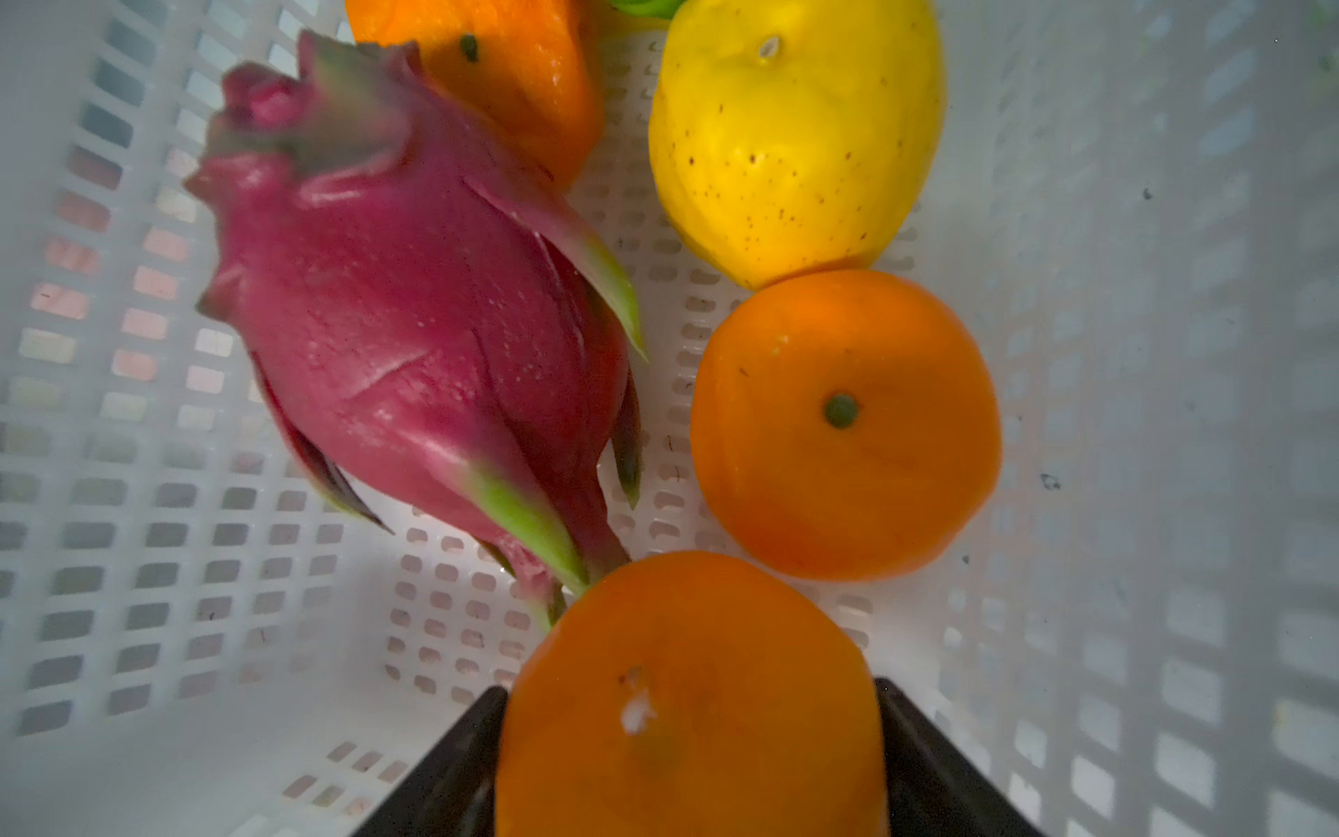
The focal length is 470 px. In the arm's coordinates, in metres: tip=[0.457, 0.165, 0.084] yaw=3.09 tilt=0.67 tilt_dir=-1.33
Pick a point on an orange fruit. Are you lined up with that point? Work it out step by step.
Orange fruit: at (694, 704)
Spot straight below the gripper: (676, 707)
Error right in the image ~ 0.009 m
Error up in the image ~ 0.009 m
Image right, in the arm's axes = (cos(yaw), sin(yaw)) = (cos(3.09), sin(3.09)) = (-0.999, 0.052)
Image up, in the arm's axes = (-sin(yaw), cos(yaw)) = (-0.052, -0.999)
Move = error right * image right + error up * image up = 0.009 * (-0.999, 0.052) + 0.009 * (-0.052, -0.999) = (-0.009, -0.009) m
Target = tip + move = (0.457, 0.165) + (-0.009, -0.009) = (0.448, 0.156) m
Length of the move = sqrt((-0.009)**2 + (-0.009)**2) = 0.013 m
Lined up (within 0.02 m)? 0.013 < 0.02, so yes
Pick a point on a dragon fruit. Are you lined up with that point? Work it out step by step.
Dragon fruit: at (425, 300)
Spot straight below the gripper: (676, 707)
Error right in the image ~ -0.039 m
Error up in the image ~ 0.071 m
Image right, in the arm's axes = (cos(yaw), sin(yaw)) = (cos(3.09), sin(3.09)) = (-0.999, 0.052)
Image up, in the arm's axes = (-sin(yaw), cos(yaw)) = (-0.052, -0.999)
Move = error right * image right + error up * image up = -0.039 * (-0.999, 0.052) + 0.071 * (-0.052, -0.999) = (0.035, -0.073) m
Target = tip + move = (0.457, 0.165) + (0.035, -0.073) = (0.492, 0.092) m
Length of the move = sqrt(0.035**2 + (-0.073)**2) = 0.081 m
Lined up (within 0.02 m)? 0.081 >= 0.02, so no
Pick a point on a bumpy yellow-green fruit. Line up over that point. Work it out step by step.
Bumpy yellow-green fruit: at (797, 109)
Spot straight below the gripper: (676, 707)
Error right in the image ~ 0.028 m
Error up in the image ~ 0.111 m
Image right, in the arm's axes = (cos(yaw), sin(yaw)) = (cos(3.09), sin(3.09)) = (-0.999, 0.052)
Image up, in the arm's axes = (-sin(yaw), cos(yaw)) = (-0.052, -0.999)
Move = error right * image right + error up * image up = 0.028 * (-0.999, 0.052) + 0.111 * (-0.052, -0.999) = (-0.034, -0.109) m
Target = tip + move = (0.457, 0.165) + (-0.034, -0.109) = (0.423, 0.056) m
Length of the move = sqrt((-0.034)**2 + (-0.109)**2) = 0.114 m
Already lined up (within 0.02 m)? 0.114 >= 0.02, so no
